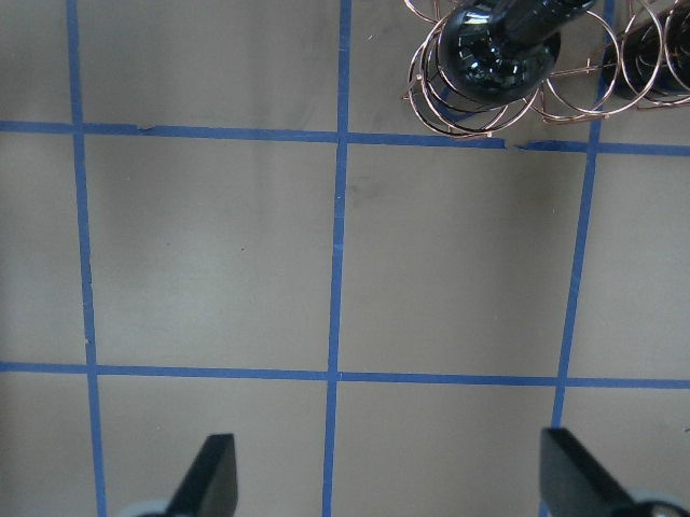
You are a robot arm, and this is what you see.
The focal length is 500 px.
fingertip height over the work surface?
~13 inches
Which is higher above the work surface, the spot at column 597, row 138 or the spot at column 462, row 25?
the spot at column 462, row 25
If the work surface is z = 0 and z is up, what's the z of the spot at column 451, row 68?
~6 inches
